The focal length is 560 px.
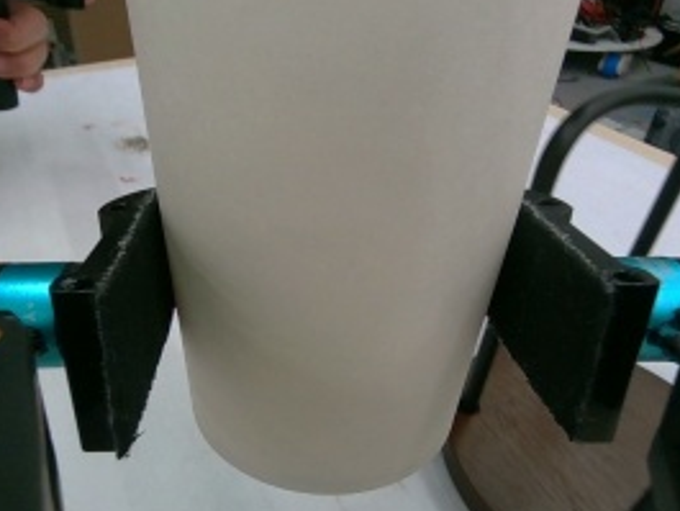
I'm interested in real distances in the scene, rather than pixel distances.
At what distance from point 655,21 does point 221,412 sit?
355.5cm

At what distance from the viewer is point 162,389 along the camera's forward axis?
22.6 cm

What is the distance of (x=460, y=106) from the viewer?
2.72 inches

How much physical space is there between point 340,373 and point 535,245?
3.7cm

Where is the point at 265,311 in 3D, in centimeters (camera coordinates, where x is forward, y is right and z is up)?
(8.4, -1.1, -0.9)

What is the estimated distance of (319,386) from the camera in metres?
0.090

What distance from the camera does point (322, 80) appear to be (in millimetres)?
64

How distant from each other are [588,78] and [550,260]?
294.1 centimetres

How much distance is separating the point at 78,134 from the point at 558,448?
0.379m

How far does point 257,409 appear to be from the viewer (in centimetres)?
9.5

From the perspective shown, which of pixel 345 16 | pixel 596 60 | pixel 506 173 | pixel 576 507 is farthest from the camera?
pixel 596 60

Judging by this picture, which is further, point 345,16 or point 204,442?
point 204,442

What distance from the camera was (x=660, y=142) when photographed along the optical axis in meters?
1.498

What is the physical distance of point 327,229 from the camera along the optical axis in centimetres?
7.5

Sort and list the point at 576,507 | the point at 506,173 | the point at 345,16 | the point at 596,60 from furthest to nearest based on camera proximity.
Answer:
the point at 596,60
the point at 576,507
the point at 506,173
the point at 345,16

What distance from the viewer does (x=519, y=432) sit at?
0.704 feet

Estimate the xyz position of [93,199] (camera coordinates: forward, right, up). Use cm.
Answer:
(33.9, -15.5, 3.6)

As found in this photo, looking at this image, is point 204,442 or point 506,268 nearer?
point 506,268

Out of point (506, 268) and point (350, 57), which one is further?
point (506, 268)

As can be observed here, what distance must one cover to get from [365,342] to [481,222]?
2.5cm

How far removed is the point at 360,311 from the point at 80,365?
0.129ft

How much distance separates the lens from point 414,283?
0.083 metres

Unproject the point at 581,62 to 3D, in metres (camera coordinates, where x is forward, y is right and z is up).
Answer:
(2.863, 1.176, 0.946)
